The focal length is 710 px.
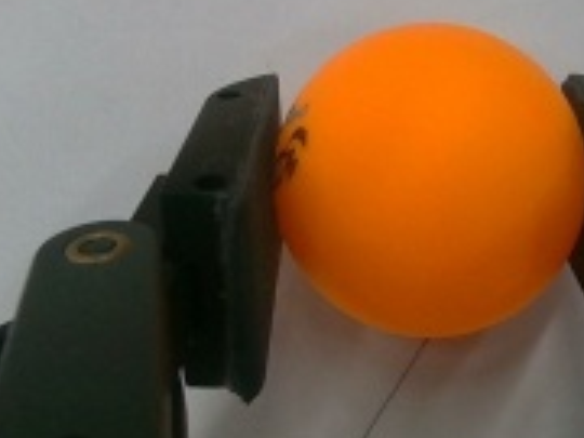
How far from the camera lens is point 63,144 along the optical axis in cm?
11.8

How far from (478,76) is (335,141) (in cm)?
1.7

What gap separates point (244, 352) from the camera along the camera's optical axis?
0.081 metres

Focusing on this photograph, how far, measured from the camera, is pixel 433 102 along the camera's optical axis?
7.2 cm

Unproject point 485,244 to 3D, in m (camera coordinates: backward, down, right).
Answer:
(-0.072, 0.003, 0.020)

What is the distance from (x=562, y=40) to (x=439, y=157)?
0.205ft

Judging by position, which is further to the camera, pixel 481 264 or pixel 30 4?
pixel 30 4

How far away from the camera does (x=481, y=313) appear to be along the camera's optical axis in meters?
0.078

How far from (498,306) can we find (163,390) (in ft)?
0.127

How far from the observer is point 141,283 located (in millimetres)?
70

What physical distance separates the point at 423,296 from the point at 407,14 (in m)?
0.064

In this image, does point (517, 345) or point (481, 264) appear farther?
point (517, 345)

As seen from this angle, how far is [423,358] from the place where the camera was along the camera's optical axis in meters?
0.106

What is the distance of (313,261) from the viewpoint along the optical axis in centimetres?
8.3

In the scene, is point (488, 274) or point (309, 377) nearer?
point (488, 274)

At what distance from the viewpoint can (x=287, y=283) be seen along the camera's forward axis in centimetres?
11.1

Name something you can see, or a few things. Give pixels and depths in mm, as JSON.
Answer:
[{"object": "orange ball", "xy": [429, 176], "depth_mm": 71}]

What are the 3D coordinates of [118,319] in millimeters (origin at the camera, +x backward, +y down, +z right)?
(-66, 9, -15)
